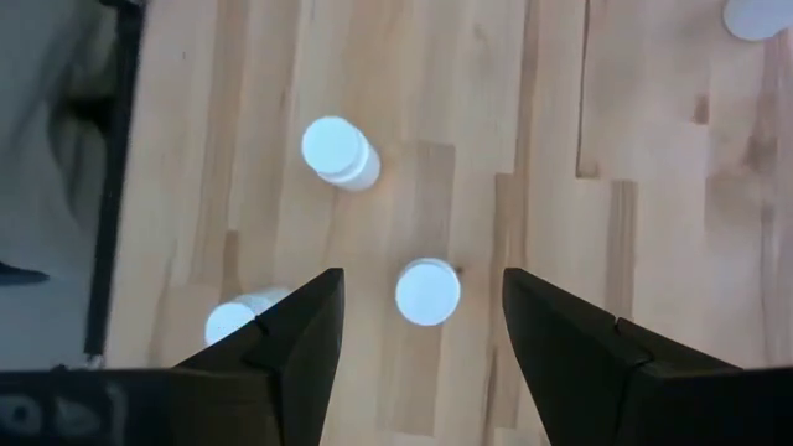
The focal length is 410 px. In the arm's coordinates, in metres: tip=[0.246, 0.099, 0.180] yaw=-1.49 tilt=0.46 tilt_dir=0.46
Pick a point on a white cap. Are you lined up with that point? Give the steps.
White cap: at (428, 285)
Where the gripper would land: (451, 267)
Gap right in the image ≈ -0.014 m
Gap up in the image ≈ -0.010 m
Image right, in the arm's axes = (cos(yaw), sin(yaw)) = (cos(-1.49), sin(-1.49)) = (0.081, -0.997)
Image up, in the arm's axes = (-sin(yaw), cos(yaw)) = (0.997, 0.081)
Move = gap right × image right + gap up × image up = -0.014 × (0.081, -0.997) + (-0.010) × (0.997, 0.081) = (-0.011, 0.013) m
Target = tip + move = (0.246, 0.099) + (-0.011, 0.013) = (0.235, 0.112) m
Length of the move = √((-0.011)² + 0.013²) = 0.017 m
Lined up (within 0.02 m)? 0.017 < 0.02, so yes
